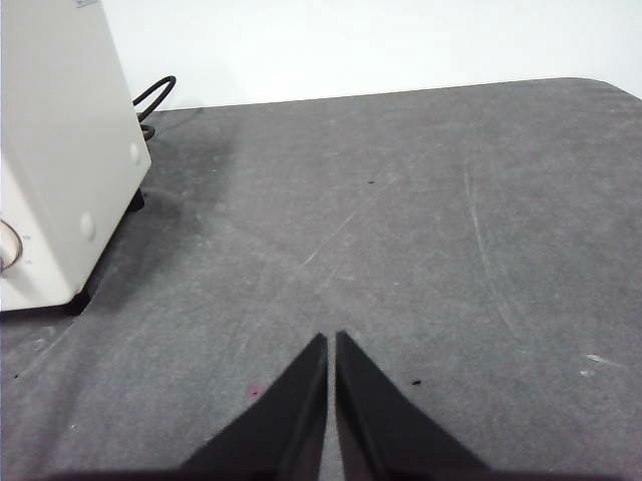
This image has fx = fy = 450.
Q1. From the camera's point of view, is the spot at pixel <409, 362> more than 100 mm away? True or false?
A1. true

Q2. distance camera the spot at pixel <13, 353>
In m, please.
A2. 0.286 m

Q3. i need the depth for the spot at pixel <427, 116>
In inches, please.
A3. 23.4 in

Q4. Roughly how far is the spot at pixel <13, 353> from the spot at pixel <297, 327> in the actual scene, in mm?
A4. 180 mm

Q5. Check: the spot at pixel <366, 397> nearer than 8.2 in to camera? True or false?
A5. true

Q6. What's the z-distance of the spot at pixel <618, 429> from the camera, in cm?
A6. 22.1 cm

